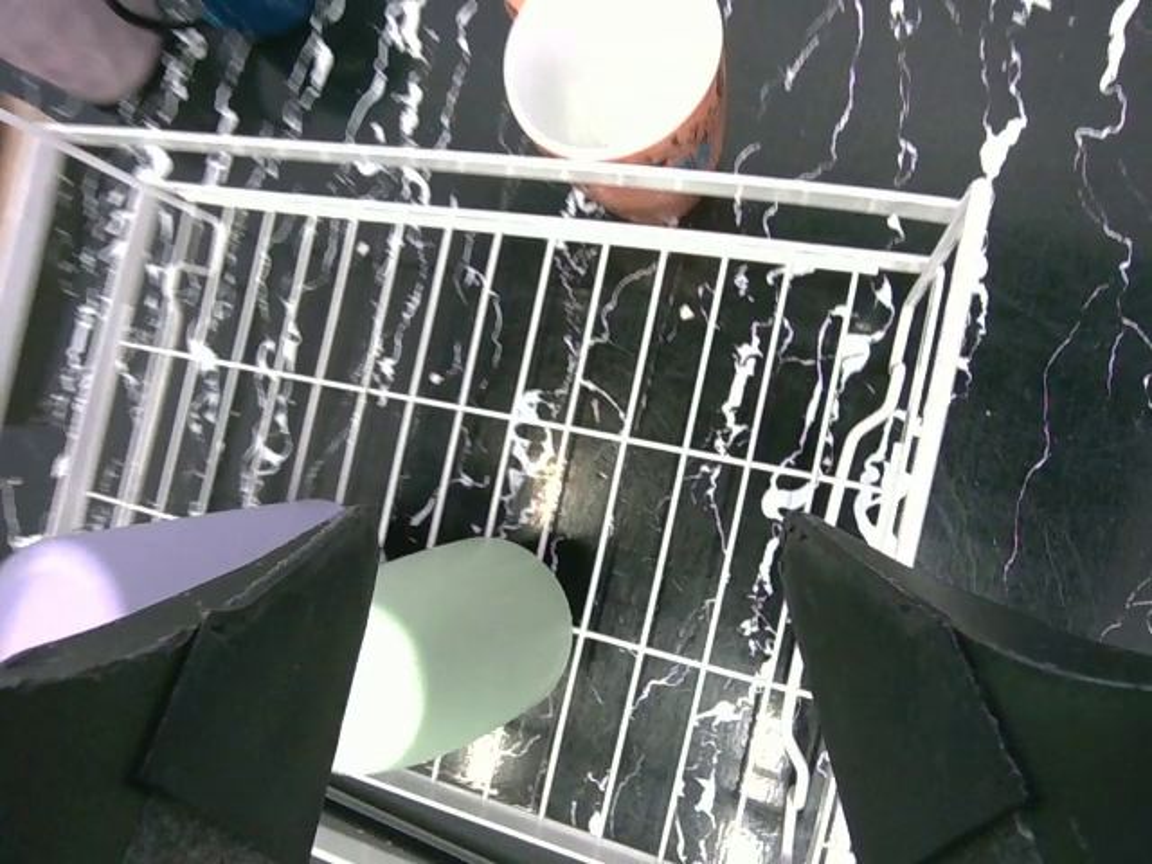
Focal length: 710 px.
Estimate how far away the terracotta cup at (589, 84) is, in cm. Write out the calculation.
Actual size ≈ 8.1 cm
Opposite edges: (504, 84), (724, 84)
Size in pixels = 724 - 504 = 220 px
Depth = focal length · actual size / size in pixels = 710 · 8.1 / 220 = 26.1 cm
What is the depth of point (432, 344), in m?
0.38
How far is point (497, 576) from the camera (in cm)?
26.5
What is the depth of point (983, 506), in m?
0.30
